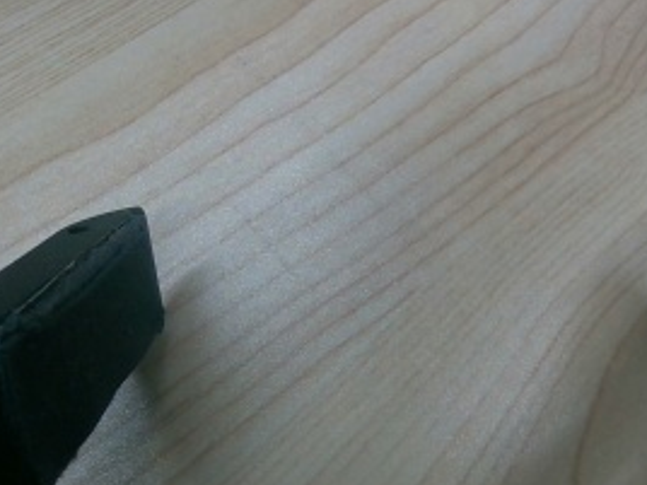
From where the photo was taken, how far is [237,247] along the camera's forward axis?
4.24 inches

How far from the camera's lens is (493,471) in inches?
3.48

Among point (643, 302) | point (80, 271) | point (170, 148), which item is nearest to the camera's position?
point (80, 271)

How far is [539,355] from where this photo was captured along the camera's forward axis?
0.309ft

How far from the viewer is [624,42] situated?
0.384 ft

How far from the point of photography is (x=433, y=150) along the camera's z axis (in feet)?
0.365

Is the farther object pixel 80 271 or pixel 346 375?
pixel 346 375

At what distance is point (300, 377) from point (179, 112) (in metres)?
0.065

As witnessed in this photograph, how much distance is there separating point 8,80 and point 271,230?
0.073 meters

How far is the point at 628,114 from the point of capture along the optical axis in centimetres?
11.0

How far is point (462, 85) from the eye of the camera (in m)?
0.117

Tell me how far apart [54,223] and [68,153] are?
1.6 centimetres

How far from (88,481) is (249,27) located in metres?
0.101

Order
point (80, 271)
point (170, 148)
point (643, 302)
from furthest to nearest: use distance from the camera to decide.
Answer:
point (170, 148) > point (643, 302) > point (80, 271)

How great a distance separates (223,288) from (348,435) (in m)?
0.037

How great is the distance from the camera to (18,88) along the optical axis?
127 mm

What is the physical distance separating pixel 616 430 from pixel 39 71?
14.4 cm

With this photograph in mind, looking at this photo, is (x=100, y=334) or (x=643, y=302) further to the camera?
(x=643, y=302)

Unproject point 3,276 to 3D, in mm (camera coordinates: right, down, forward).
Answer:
(-40, 4, 71)

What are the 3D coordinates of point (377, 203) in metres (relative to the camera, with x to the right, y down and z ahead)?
(0.011, -0.008, 0.108)

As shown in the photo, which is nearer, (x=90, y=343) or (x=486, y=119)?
(x=90, y=343)

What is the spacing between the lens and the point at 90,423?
73 mm

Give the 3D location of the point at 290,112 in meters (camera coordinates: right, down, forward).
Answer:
(-0.007, -0.029, 0.118)
